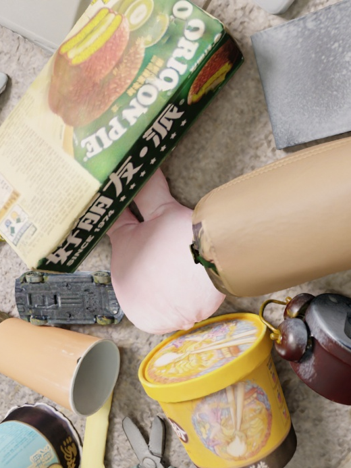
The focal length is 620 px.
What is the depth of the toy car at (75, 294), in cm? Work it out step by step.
Opposite edges: (15, 299), (117, 299)
Real size ≈ 10.3 cm
Size in pixels = 117 − 15 = 102 px
Distance = focal length × real size / size in pixels = 620 × 10.3 / 102 = 62.6 cm
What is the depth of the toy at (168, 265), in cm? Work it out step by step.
Opposite edges: (156, 170), (210, 316)
Real size ≈ 14.2 cm
Size in pixels = √((210 − 156)² + (316 − 170)²) = 156 px
Distance = focal length × real size / size in pixels = 620 × 14.2 / 156 = 56.4 cm
